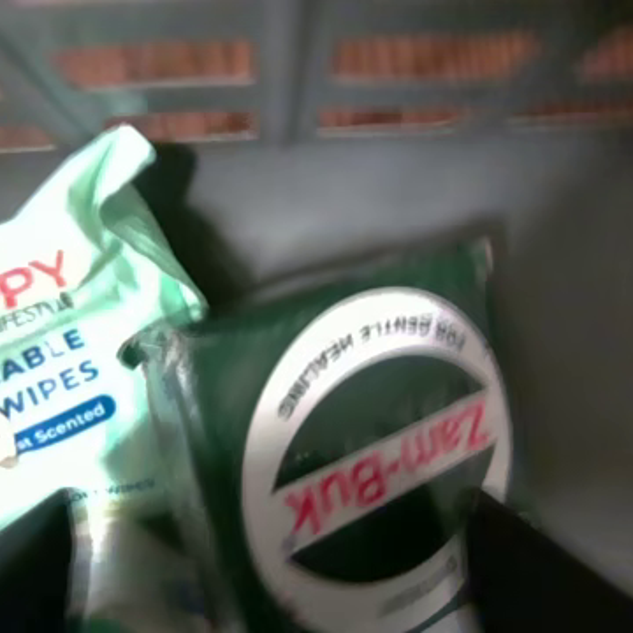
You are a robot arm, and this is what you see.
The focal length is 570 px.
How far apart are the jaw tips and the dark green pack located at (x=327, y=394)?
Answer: 25mm
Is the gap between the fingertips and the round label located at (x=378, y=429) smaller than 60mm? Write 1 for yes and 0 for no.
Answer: 1
